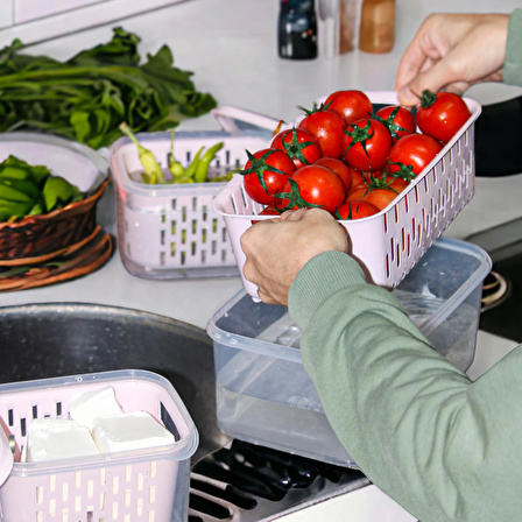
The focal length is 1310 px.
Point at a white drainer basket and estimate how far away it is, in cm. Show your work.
Position in the image: (389, 225)
Edge pixels: (226, 225), (473, 192)
Size in pixels = sqrt((473 - 226)^2 + (225 - 192)^2) = 249 px
True size ≈ 21.9 cm
Distance = focal length * true size / size in pixels = 1310 * 21.9 / 249 = 115.2 cm
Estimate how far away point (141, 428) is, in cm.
104.9
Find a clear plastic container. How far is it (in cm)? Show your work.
Position in the image: (282, 376)
Edge pixels: (217, 409), (489, 267)
Size in pixels = sqrt((489 - 217)^2 + (409 - 267)^2) = 307 px
True size ≈ 27.5 cm
Distance = focal length * true size / size in pixels = 1310 * 27.5 / 307 = 117.3 cm
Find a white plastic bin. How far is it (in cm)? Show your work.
Position in the image: (175, 207)
Edge pixels: (159, 279), (192, 132)
Size in pixels = sqrt((192 - 159)^2 + (279 - 132)^2) = 151 px
True size ≈ 16.6 cm
Distance = focal length * true size / size in pixels = 1310 * 16.6 / 151 = 144.0 cm
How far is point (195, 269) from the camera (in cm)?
146.7
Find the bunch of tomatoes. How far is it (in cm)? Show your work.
Position in the image: (352, 153)
Edge pixels: (245, 190), (468, 113)
Size in pixels = sqrt((468 - 245)^2 + (190 - 113)^2) = 236 px
True size ≈ 21.6 cm
Distance = focal length * true size / size in pixels = 1310 * 21.6 / 236 = 119.9 cm
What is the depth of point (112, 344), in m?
1.425
